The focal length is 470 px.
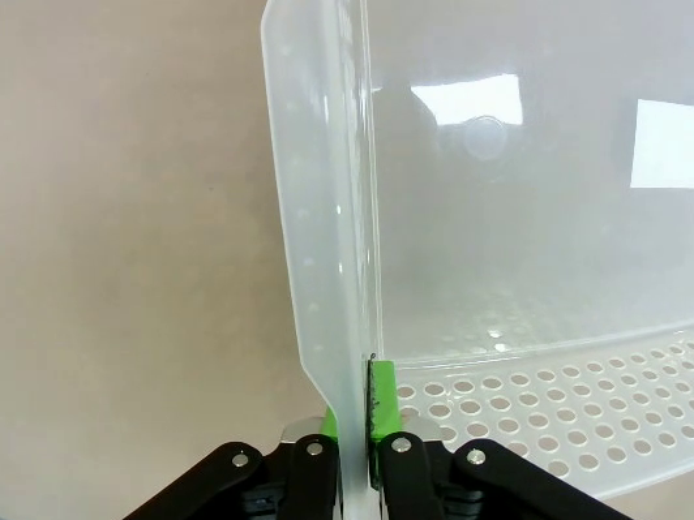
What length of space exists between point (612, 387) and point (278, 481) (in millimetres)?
150

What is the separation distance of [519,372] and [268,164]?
13.4 centimetres

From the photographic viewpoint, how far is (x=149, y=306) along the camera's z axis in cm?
20.4

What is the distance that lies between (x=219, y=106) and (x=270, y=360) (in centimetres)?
11.4

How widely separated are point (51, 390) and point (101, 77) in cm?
18.3

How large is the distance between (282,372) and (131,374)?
0.08 metres

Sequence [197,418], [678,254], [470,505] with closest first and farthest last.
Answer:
1. [470,505]
2. [678,254]
3. [197,418]

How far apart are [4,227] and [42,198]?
34mm

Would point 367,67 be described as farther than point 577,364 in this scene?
No

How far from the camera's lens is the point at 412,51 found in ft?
0.50

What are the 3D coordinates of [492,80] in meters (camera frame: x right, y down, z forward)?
(0.052, -0.064, 0.155)

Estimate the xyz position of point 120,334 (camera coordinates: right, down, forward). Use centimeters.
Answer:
(-11.1, 3.7, 21.2)

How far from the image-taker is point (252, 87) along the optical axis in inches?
6.38

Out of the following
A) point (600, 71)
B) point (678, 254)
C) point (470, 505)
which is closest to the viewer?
point (470, 505)

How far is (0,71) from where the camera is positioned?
0.16 metres

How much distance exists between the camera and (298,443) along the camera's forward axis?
0.327ft

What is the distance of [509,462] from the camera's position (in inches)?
3.47

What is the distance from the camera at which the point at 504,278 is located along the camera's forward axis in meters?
0.19

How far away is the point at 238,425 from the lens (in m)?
0.23

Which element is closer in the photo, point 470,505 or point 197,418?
point 470,505

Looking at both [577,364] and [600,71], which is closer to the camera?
[600,71]

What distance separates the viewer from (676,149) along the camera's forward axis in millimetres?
162

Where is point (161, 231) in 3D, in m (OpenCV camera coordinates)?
(-0.078, -0.012, 0.188)
